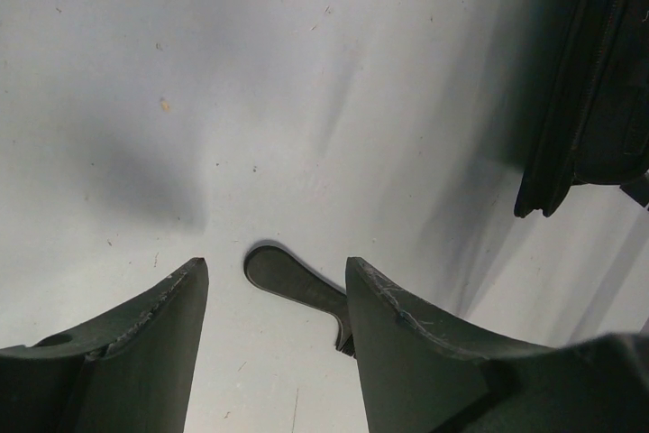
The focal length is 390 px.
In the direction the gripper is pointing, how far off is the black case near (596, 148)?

~6.0 in

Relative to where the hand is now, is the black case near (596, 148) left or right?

Right

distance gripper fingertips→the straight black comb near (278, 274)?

~1.6 in

